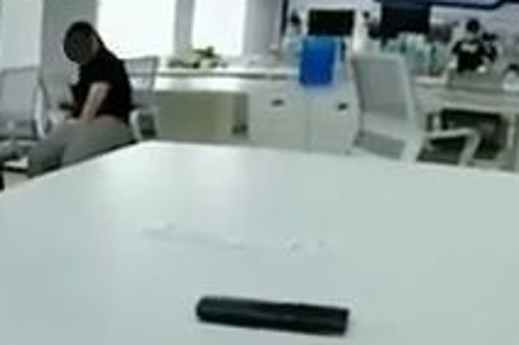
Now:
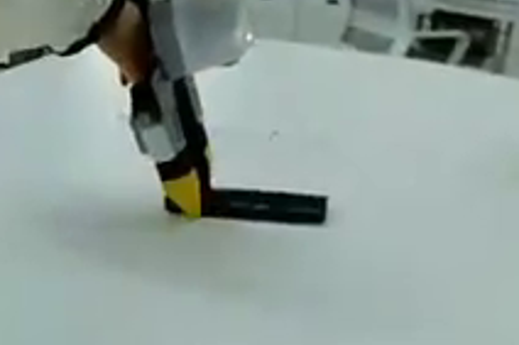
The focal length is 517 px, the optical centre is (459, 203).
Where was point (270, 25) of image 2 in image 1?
[283, 134]
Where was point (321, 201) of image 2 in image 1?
[343, 313]
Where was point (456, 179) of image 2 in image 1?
[470, 281]
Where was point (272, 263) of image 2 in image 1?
out of view
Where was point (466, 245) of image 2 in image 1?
out of view
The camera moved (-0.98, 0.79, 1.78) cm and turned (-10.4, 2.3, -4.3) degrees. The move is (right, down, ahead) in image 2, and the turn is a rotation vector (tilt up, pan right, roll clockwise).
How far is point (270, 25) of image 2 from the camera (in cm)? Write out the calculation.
Match in image 1: (283, 134)
Lens distortion: too large to triangulate
Depth ~ 255.2 cm
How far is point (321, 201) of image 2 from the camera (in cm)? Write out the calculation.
Match in image 1: (343, 313)
Lens distortion: small
With the camera's turn undone = (343, 313) rotated by (10.4, -2.3, 4.3) degrees = (319, 209)
Shift in y = 209 - 201 = 8 px, too small to triangulate
Depth ~ 44.8 cm
